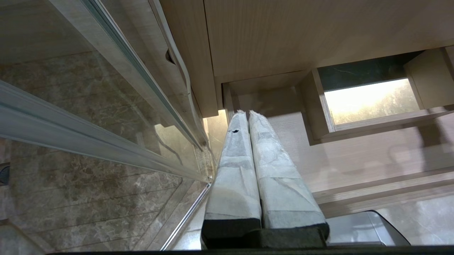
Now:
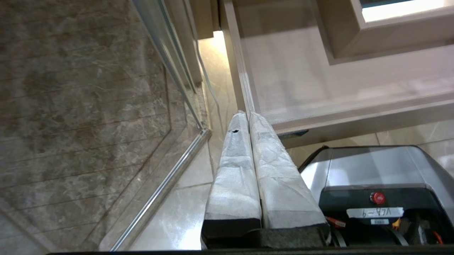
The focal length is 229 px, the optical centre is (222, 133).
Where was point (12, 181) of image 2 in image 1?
[52, 225]
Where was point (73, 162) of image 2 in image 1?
[101, 209]
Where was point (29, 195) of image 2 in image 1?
[66, 237]
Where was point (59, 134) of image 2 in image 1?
[89, 184]
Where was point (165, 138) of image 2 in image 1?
[178, 188]
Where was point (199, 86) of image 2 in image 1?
[205, 145]
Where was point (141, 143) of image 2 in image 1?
[157, 193]
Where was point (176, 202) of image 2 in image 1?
[186, 243]
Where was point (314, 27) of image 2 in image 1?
[298, 113]
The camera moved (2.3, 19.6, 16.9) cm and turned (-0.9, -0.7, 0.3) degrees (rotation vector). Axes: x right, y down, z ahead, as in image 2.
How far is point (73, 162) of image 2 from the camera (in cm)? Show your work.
In image 1: (101, 209)
Lens distortion: small
Corrected for the turn = (101, 209) rotated by (0.9, 0.7, -0.3) degrees = (106, 205)
Shift in y = 205 - 162 = 43 px
Pixels from centre = 205 - 133 = 72 px
Depth = (focal length × move down - pixels from centre × move ahead) / shift = (229 × 19.6 - 72 × 16.9) / 43 = (4488.4 - 1216.8) / 43 = 3271.6 / 43 = 76.1 cm
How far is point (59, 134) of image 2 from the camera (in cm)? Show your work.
In image 1: (89, 184)
Lens distortion: small
Corrected for the turn = (89, 184) rotated by (0.9, 0.7, -0.3) degrees = (93, 181)
Shift in y = 181 - 134 = 47 px
Pixels from centre = 181 - 133 = 48 px
Depth = (focal length × move down - pixels from centre × move ahead) / shift = (229 × 19.6 - 48 × 16.9) / 47 = (4488.4 - 811.2) / 47 = 3677.2 / 47 = 78.2 cm
